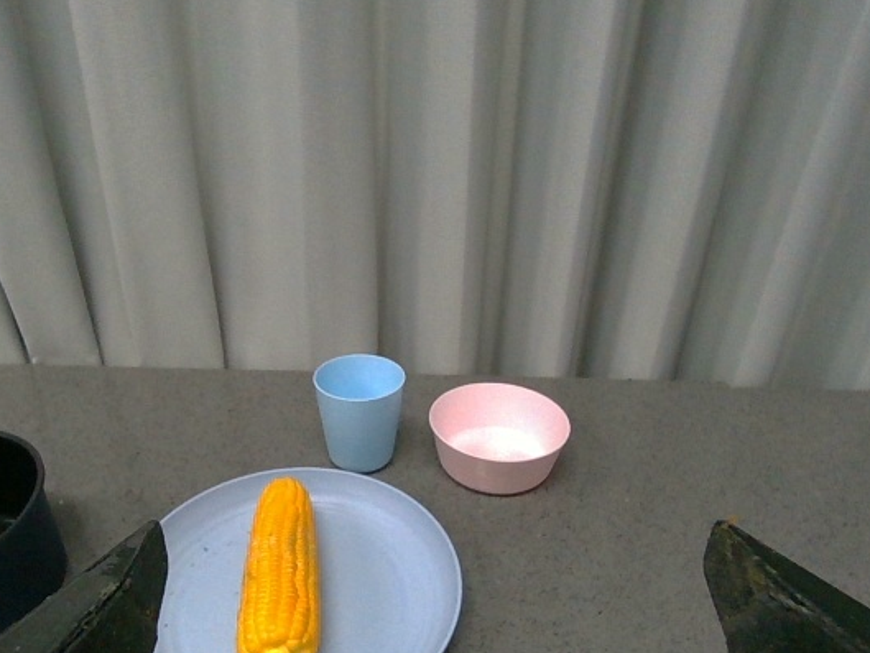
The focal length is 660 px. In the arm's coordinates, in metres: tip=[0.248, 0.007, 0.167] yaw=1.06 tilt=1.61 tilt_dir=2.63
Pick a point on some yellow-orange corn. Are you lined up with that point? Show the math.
Yellow-orange corn: at (278, 578)
Spot straight below the gripper: below the image
Error right in the image ≈ -0.071 m
Error up in the image ≈ 0.223 m
Image right, in the arm's axes = (cos(yaw), sin(yaw)) = (cos(1.06), sin(1.06)) = (0.489, 0.872)
Image up, in the arm's axes = (-sin(yaw), cos(yaw)) = (-0.872, 0.489)
Move = error right × image right + error up × image up = -0.071 × (0.489, 0.872) + 0.223 × (-0.872, 0.489) = (-0.229, 0.047) m
New position = tip + move = (0.248, 0.007) + (-0.229, 0.047) = (0.019, 0.054) m
Length of the move = √((-0.229)² + 0.047²) = 0.234 m
Lined up (within 0.02 m)? 0.234 ≥ 0.02, so no
